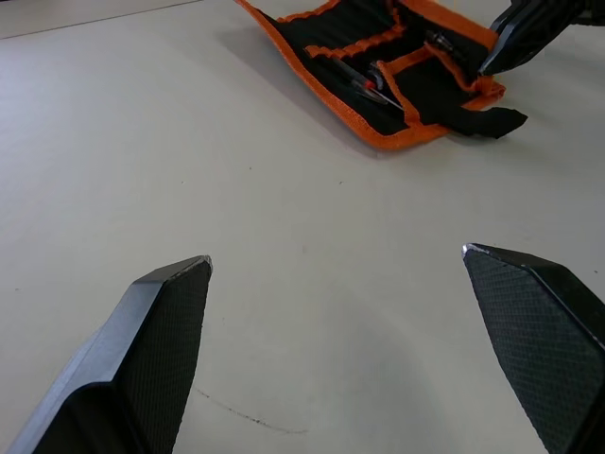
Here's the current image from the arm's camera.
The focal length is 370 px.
<question>the depth at pixel (340, 199)? A rough figure will do. Tell me briefly.</question>
<answer>That's 183 mm.</answer>
<question>what depth is the tweezers located at (373, 87) at
A rough figure will do. Tell me briefly.</question>
<answer>Its depth is about 239 mm.</answer>
<question>Guess how far pixel (3, 292) is from the lens. A rough figure will do. Tell me briefly.</question>
<answer>Around 126 mm.</answer>
<question>Let me know the depth of pixel (240, 159). A rough figure will do. Tell me briefly.</question>
<answer>It's 191 mm away.</answer>
<question>Pixel (556, 306) is it farther from camera than pixel (328, 341)?</question>
<answer>nope</answer>
<question>Camera distance of pixel (346, 253)? A rough figure will do. Tell me briefly.</question>
<answer>Maybe 162 mm.</answer>
<question>Please tell me the depth of pixel (289, 266) as seen from the camera. A rough figure will do. Tell me briefly.</question>
<answer>152 mm.</answer>
<question>Please estimate how far pixel (328, 341) lies from the tweezers located at (373, 87). A rough figure will do. Tell me briefly.</question>
<answer>My estimate is 172 mm.</answer>
